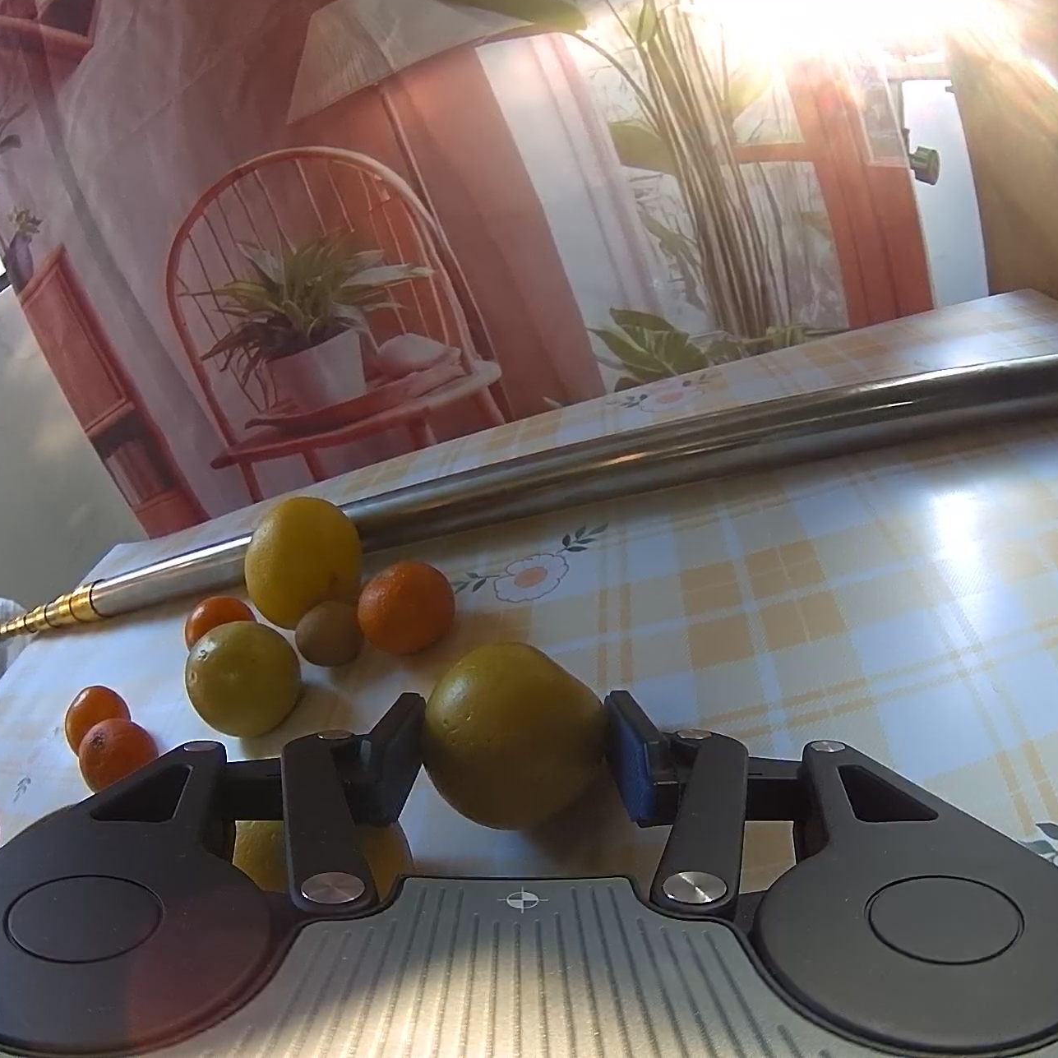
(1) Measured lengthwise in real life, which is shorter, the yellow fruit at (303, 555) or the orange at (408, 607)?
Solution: orange
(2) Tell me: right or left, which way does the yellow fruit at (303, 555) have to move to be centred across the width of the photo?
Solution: right
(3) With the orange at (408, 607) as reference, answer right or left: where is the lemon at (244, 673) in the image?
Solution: left
